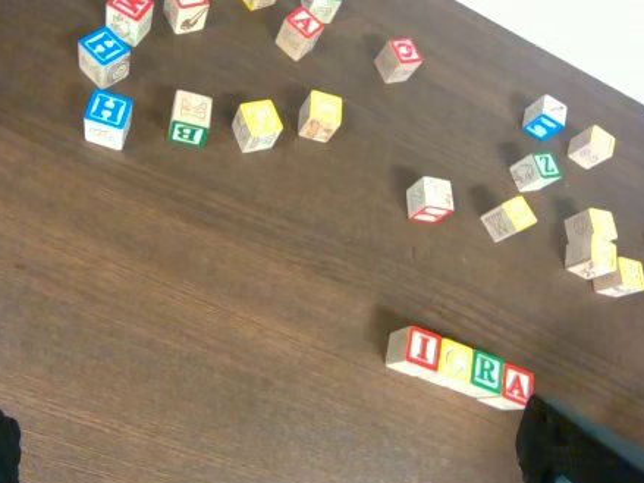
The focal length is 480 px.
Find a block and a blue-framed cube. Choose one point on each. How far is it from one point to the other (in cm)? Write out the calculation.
Block: at (101, 49), depth ≈ 37.8 cm
Blue-framed cube: at (109, 115), depth ≈ 36.2 cm
Offset in the image plane ≈ 5.9 cm
Depth offset = 37.8 - 36.2 = 1.6 cm
Total distance = sqrt(offset in the image plane^2 + depth offset^2) = sqrt(5.9^2 + 1.6^2) = 6.1 cm
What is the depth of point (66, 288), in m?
0.34
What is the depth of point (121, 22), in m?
0.40
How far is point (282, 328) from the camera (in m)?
0.38
